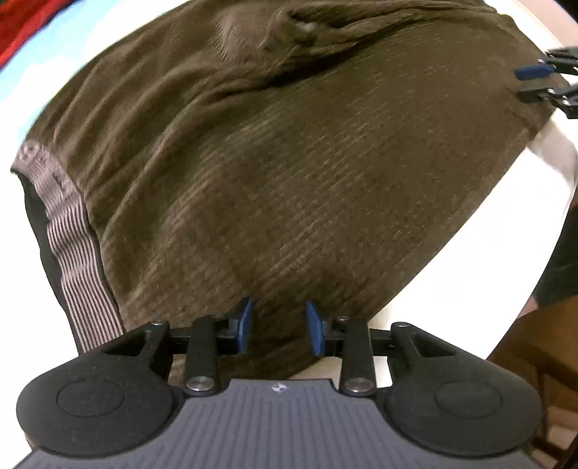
The surface at (168, 333) has a depth from the camera of 0.090 meters.
The estimated depth of the surface at (327, 388) from the camera is 0.060 meters.
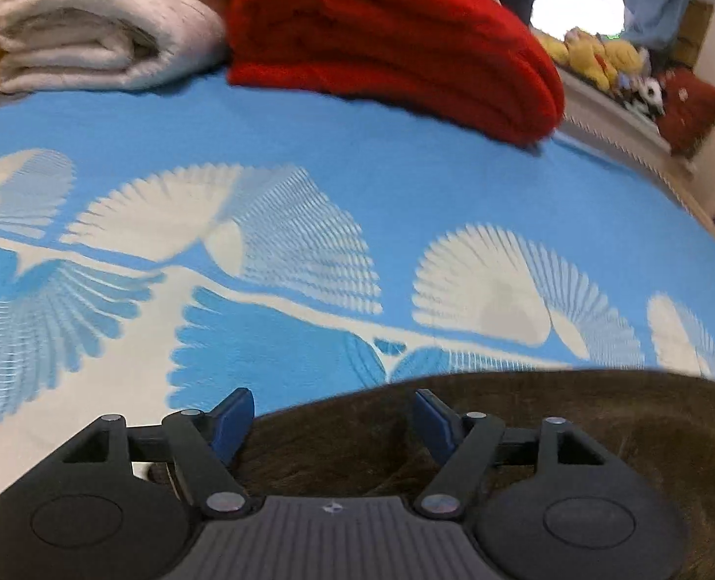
The surface at (469, 264) has a depth from the camera of 0.315 meters.
The estimated depth of the surface at (497, 226) from the camera is 0.372 meters.
